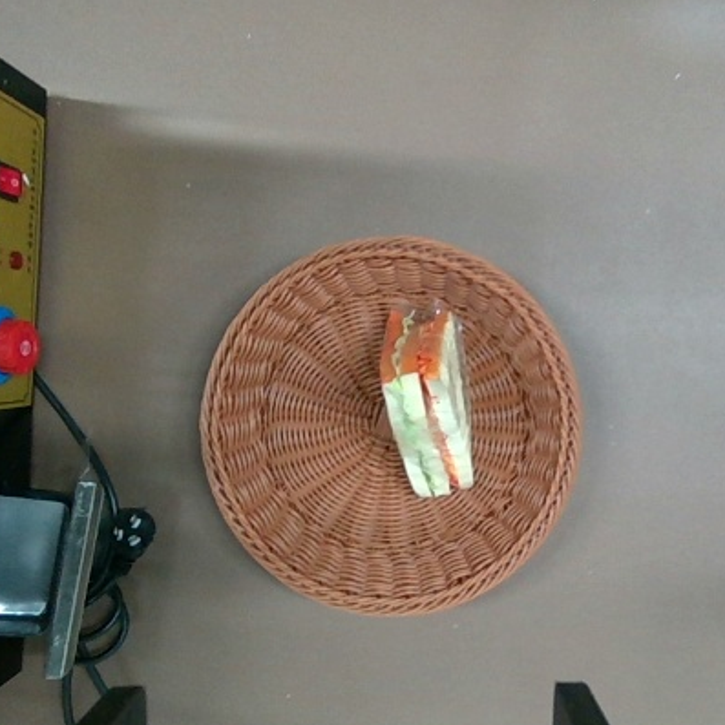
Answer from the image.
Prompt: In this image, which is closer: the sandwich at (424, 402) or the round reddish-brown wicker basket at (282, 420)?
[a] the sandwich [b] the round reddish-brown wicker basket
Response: a

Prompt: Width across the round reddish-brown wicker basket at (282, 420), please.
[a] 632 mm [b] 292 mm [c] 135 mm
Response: b

